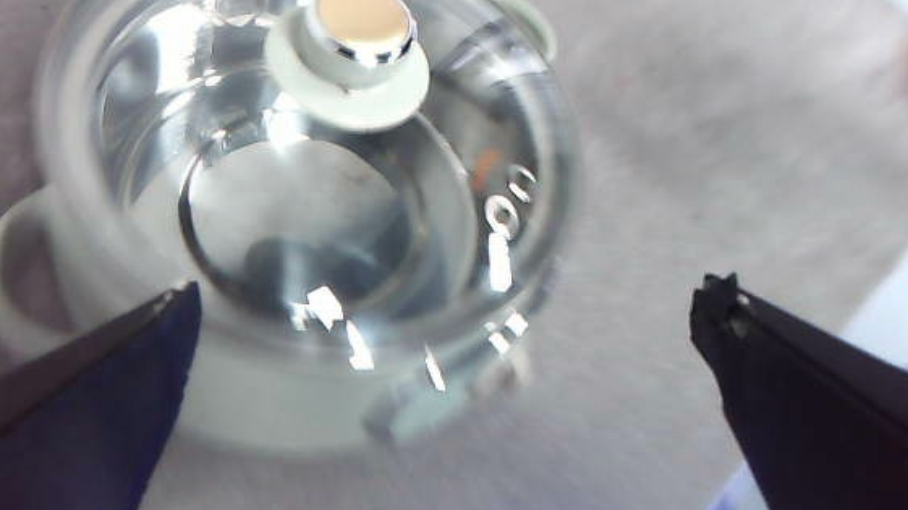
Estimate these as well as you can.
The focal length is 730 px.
jaw tip to the lid @ [309, 136] distance	35 cm
